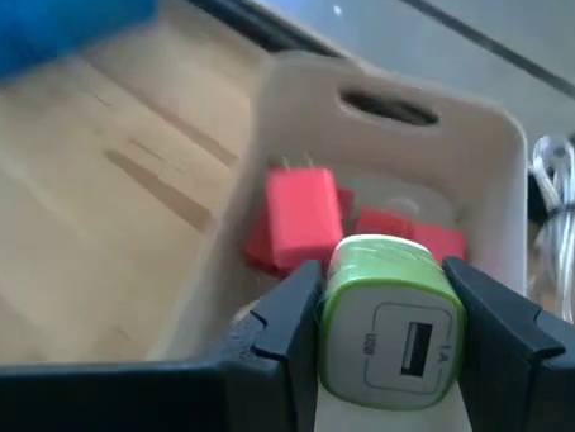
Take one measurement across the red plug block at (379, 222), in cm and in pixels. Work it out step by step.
Actual size ≈ 3.0 cm
Opposite edges: (357, 220), (412, 226)
Size in the image = √((412 − 357)² + (226 − 220)²) = 55 px
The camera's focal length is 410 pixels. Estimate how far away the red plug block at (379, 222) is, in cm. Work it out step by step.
Distance from the camera = focal length × actual size / size in the image = 410 × 3.0 / 55 = 22.4 cm
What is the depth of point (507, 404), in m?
0.069
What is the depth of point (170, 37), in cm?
31.7
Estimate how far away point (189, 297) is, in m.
0.223
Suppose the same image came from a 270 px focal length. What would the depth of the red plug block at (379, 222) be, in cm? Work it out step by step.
Distance from the camera = focal length × actual size / size in the image = 270 × 3.0 / 55 = 14.7 cm
